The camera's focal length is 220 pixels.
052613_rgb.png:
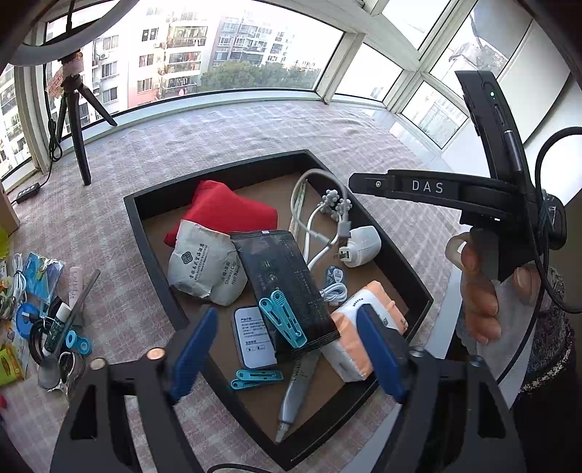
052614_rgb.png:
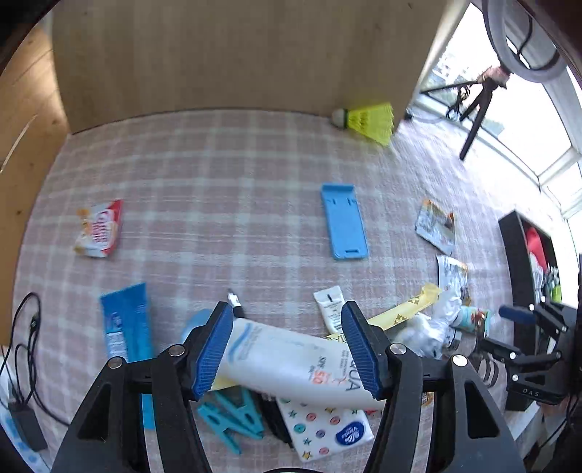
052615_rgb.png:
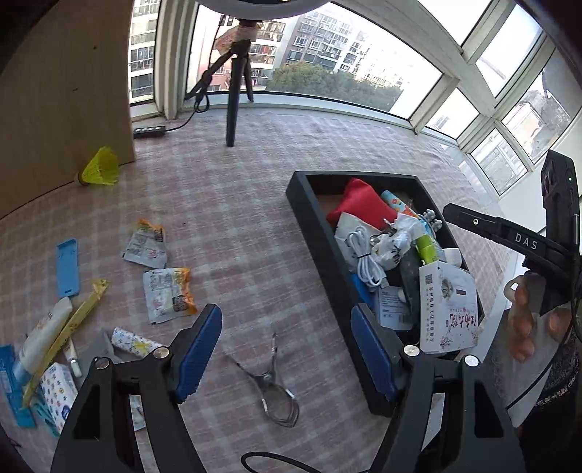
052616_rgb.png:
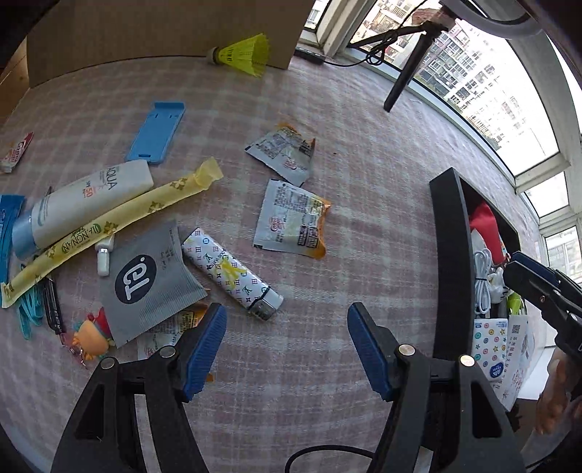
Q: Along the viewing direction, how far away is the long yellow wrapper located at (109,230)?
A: 4.8 inches
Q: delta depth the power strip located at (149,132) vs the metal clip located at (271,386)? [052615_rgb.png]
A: 3.6 inches
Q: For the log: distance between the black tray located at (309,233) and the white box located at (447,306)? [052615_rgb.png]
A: 8.2 inches
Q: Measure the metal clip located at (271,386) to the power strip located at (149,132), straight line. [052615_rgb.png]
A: 16.9 inches
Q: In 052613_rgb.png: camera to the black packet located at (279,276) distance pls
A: 8.9 inches
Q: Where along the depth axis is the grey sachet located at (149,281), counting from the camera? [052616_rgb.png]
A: 4.7 inches
